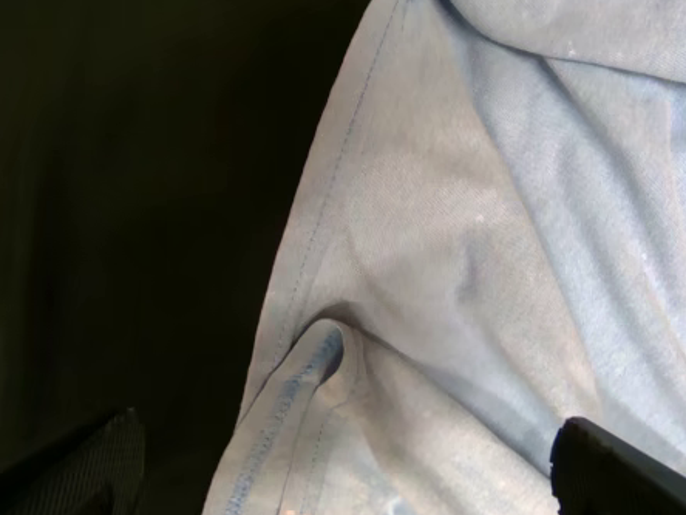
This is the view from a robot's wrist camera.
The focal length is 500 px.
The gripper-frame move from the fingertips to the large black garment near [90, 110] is 8.8 cm to the left, 4.2 cm up and 10.4 cm forward.
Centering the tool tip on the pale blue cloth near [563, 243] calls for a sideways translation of 8.2 cm to the right.
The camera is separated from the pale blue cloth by 19.2 cm.
